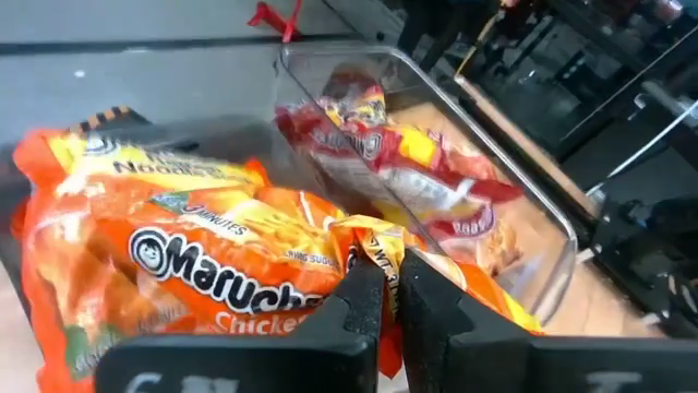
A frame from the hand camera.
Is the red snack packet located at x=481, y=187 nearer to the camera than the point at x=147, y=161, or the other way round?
The point at x=147, y=161.
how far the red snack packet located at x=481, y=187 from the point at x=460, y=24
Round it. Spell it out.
Two hundred eight centimetres.
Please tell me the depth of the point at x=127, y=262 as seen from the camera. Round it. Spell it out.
Twelve centimetres.
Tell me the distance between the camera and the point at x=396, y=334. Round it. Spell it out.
Nine centimetres.
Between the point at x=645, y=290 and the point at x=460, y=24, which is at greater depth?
The point at x=460, y=24.
